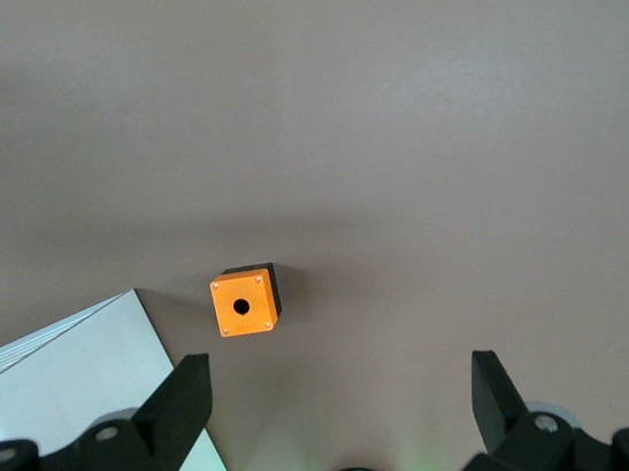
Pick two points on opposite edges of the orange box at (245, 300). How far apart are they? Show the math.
Actual size ≈ 8.4 cm
Endpoints: (214, 305), (277, 295)
Size in pixels = √((277 - 214)² + (305 - 295)²) = 64 px
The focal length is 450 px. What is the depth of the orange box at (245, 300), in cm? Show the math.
Depth = focal length × actual size / size in pixels = 450 × 8.4 / 64 = 59.1 cm
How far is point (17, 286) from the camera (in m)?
0.656
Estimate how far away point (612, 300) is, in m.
0.642
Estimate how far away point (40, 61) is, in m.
0.611
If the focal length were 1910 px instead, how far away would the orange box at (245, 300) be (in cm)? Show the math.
Depth = focal length × actual size / size in pixels = 1910 × 8.4 / 64 = 250.7 cm
